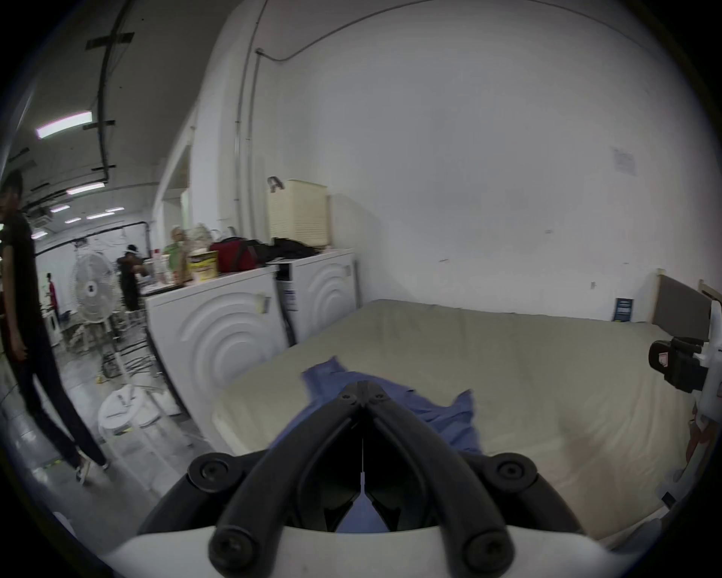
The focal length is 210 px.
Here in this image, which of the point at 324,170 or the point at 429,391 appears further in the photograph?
the point at 324,170

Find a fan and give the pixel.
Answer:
(93, 281)

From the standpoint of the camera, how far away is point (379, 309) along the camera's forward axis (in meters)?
1.161

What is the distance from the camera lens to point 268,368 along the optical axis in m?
0.705

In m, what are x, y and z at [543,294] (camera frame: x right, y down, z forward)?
(1.056, 0.027, 0.947)

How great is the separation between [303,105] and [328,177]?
822mm

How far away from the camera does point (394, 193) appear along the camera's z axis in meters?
1.289

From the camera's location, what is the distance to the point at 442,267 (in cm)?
126.3

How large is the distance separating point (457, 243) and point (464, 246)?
4.9cm

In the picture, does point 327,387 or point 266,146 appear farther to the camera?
point 266,146

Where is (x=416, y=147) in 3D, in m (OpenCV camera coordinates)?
(0.348, -0.888, 1.115)

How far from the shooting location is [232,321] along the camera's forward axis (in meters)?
0.729

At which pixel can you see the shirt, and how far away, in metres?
(442,411), 0.424 metres

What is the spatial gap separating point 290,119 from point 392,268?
5.547 feet

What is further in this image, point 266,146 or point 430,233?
point 266,146

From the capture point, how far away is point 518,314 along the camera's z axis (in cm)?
86.3

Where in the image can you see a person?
(27, 332)

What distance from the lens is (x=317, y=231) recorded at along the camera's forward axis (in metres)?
1.433

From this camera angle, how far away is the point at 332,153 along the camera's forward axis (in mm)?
1425

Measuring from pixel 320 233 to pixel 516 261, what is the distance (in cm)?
127.5
